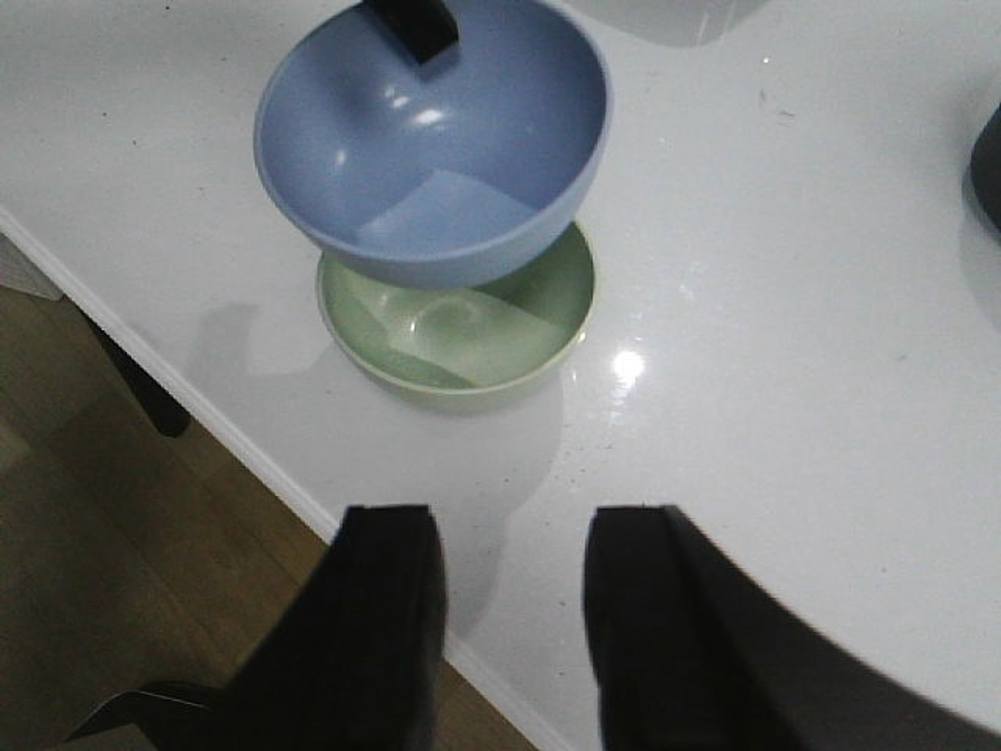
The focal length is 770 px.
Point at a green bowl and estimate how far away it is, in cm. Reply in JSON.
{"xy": [470, 337], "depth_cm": 40.5}
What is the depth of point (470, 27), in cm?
32.9
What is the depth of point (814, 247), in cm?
45.3
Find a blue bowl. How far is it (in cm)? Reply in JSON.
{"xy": [430, 141], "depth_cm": 35.1}
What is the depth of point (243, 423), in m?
0.387
